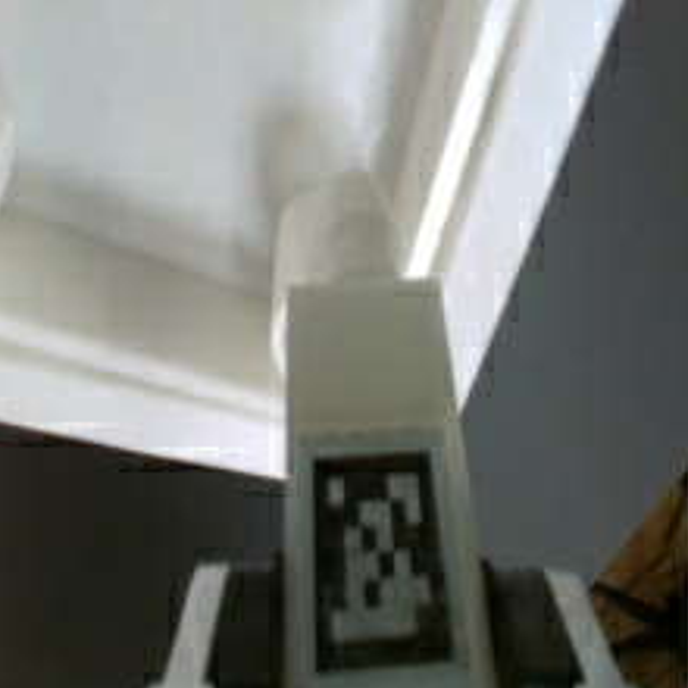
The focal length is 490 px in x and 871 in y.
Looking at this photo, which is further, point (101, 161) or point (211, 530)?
point (211, 530)

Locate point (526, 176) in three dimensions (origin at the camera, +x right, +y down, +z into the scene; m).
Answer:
(0.048, -0.025, 0.131)

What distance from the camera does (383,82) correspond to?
14.9cm

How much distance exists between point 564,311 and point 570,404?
37 millimetres

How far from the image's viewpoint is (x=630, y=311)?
7.76 inches

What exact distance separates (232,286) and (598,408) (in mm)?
164

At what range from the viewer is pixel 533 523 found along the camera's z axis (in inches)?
10.38

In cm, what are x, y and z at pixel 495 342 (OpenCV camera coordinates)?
(6.2, 0.0, 20.3)

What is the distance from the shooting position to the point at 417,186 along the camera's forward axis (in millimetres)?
144

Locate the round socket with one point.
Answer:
[339,223]

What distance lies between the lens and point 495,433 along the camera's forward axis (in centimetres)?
22.9

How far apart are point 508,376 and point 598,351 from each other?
0.122 ft

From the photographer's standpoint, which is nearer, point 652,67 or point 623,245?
point 652,67

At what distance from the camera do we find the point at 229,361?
0.169m

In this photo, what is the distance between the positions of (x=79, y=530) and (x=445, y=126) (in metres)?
0.220

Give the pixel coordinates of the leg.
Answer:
(370, 389)

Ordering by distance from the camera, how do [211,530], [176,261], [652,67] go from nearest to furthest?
[652,67] < [176,261] < [211,530]

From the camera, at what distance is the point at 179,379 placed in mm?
164

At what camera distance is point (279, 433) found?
0.176 m
